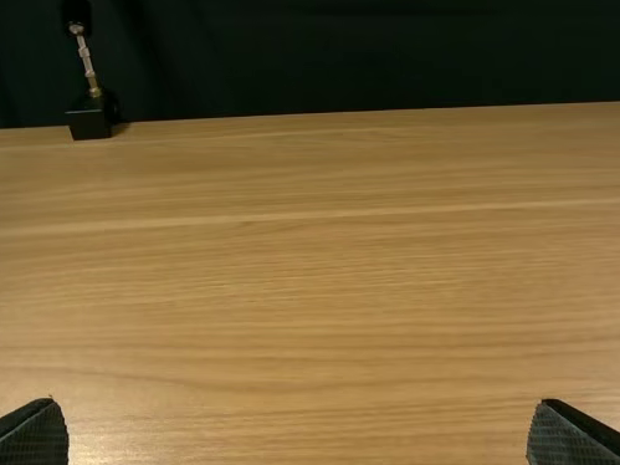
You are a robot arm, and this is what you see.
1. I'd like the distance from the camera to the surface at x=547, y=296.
roughly 0.329 metres
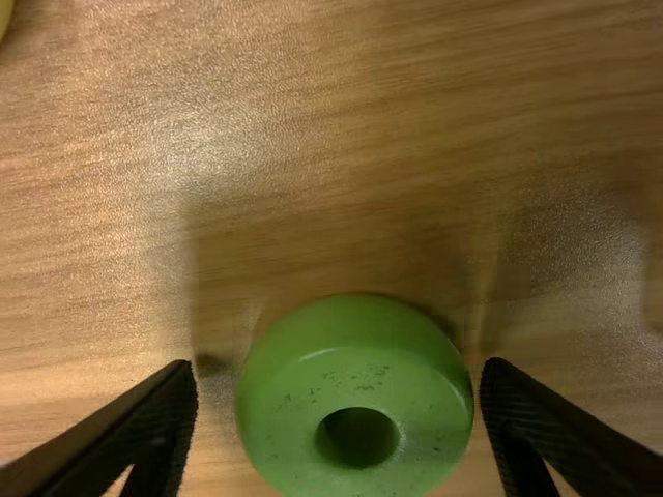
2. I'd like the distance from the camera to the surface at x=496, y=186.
roughly 0.084 metres
